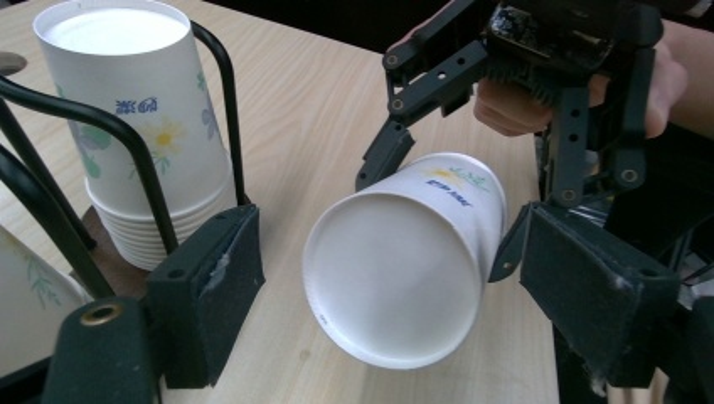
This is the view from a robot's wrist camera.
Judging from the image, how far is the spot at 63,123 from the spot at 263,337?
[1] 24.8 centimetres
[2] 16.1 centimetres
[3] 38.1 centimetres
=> 1
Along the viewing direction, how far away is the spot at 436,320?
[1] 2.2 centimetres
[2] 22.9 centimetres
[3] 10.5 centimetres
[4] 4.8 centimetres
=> 3
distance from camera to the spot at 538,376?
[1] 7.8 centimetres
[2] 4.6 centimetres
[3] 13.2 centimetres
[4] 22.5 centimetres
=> 4
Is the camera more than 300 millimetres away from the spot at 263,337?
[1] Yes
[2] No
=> 2
